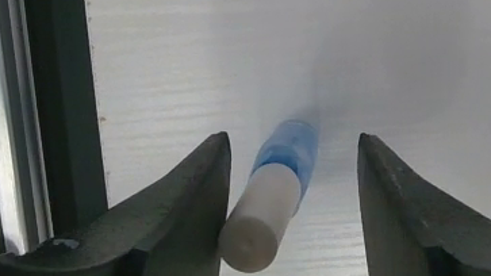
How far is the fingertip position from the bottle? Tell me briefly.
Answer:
32mm in a straight line.
